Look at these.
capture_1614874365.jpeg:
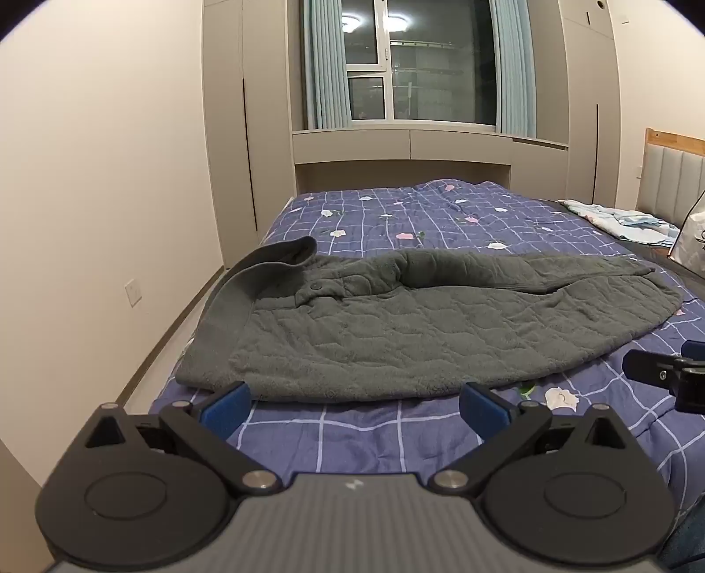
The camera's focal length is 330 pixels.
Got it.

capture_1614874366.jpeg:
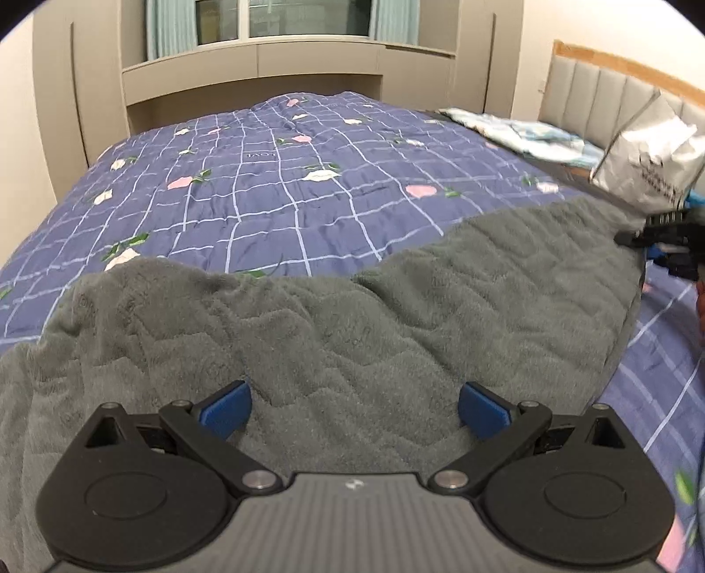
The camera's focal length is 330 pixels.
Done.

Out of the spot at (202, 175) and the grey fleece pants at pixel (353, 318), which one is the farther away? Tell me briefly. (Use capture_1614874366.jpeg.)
That's the spot at (202, 175).
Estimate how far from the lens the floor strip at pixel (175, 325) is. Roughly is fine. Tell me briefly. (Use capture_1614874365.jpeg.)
1.4 m.
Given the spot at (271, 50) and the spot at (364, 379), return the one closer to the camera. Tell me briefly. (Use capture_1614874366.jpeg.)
the spot at (364, 379)
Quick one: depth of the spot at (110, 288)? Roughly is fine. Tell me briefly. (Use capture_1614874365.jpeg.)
Its depth is about 1.0 m.
